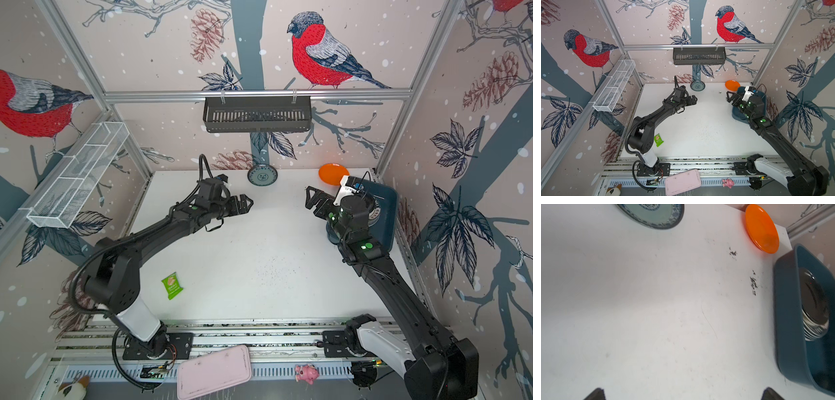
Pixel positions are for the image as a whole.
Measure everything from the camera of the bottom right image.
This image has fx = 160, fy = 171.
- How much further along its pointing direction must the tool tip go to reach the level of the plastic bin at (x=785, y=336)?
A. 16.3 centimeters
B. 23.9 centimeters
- B
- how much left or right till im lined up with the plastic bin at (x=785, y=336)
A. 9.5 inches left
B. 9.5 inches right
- B
